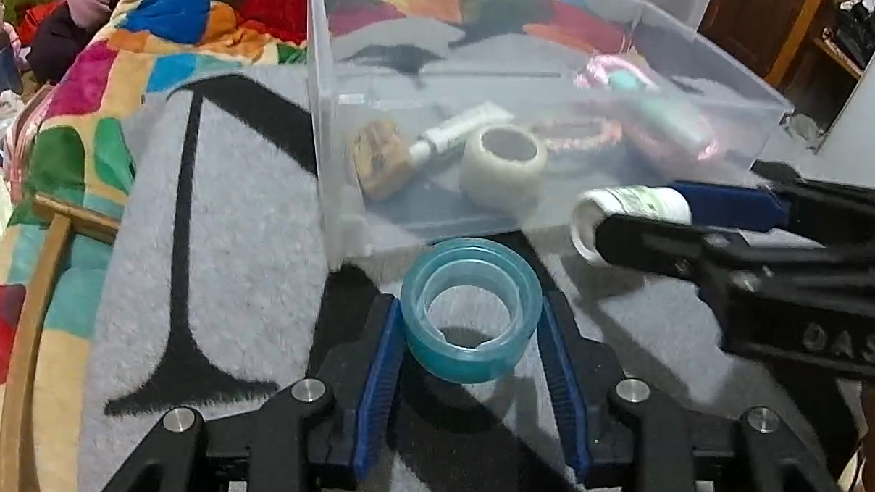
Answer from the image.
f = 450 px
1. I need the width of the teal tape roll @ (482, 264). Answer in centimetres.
About 3.7 cm.
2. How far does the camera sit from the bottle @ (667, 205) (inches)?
About 6.7 in.
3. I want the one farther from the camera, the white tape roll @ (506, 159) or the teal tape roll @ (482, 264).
The white tape roll.
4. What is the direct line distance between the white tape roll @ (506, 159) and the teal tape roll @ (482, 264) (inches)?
About 2.0 in.
